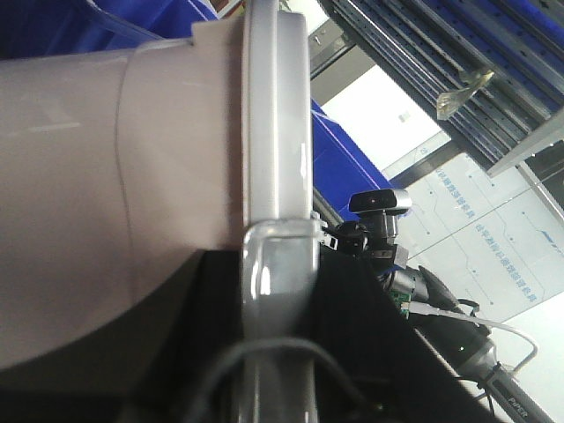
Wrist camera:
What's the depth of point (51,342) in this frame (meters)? 0.118 m
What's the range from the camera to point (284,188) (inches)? 3.8 in
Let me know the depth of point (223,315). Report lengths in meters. 0.089 m
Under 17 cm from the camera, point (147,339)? Yes
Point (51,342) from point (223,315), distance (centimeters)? 5.9 cm
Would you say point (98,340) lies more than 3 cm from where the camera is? Yes
